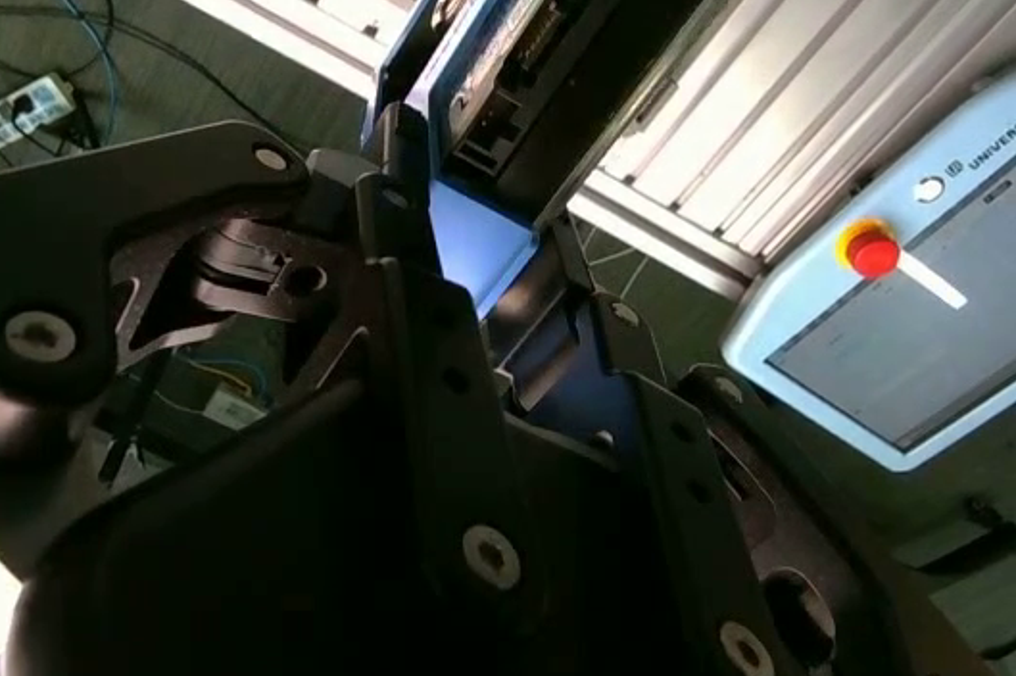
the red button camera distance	18.7 inches
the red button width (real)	1.1 inches
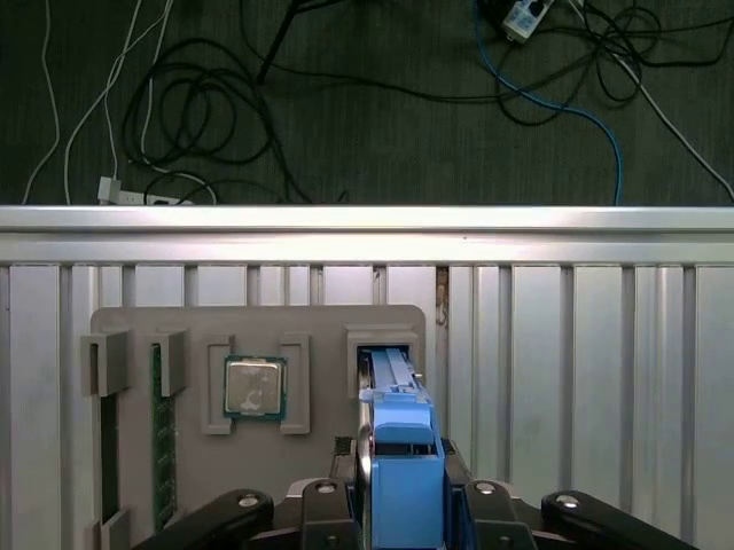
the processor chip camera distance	10.5 inches
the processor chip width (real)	1.3 inches
